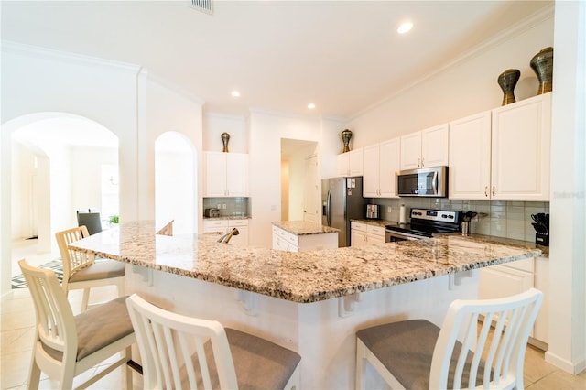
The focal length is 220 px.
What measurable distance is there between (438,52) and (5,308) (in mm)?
5829

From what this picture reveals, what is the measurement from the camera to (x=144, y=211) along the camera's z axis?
117 inches

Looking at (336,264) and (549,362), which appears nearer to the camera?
(336,264)

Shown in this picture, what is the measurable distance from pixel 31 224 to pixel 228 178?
6.88m

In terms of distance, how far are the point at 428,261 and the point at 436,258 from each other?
7 centimetres

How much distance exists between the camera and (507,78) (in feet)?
7.04

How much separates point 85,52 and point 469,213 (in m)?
4.88

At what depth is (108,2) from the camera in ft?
6.27

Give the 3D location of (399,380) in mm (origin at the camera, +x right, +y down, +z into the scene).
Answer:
(395, 687, 807)

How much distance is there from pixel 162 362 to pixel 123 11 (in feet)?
9.30

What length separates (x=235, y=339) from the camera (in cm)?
93

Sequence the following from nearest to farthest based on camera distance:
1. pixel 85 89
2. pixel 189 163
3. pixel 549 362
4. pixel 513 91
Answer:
1. pixel 549 362
2. pixel 513 91
3. pixel 85 89
4. pixel 189 163

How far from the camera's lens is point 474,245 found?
4.55 feet

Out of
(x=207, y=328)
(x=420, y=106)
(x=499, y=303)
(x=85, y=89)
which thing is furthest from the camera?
(x=420, y=106)

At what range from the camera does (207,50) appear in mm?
2555

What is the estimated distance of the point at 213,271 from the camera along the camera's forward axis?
86 centimetres

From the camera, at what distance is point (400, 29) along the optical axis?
7.26ft

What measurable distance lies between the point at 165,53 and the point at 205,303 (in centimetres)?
292

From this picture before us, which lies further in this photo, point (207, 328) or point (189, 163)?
point (189, 163)

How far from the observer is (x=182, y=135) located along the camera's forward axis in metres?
3.65

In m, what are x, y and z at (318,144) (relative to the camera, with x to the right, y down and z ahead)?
(0.56, -1.12, 4.81)

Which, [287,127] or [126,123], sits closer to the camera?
[126,123]

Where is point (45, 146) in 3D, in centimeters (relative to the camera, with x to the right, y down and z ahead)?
(-553, -109, 487)
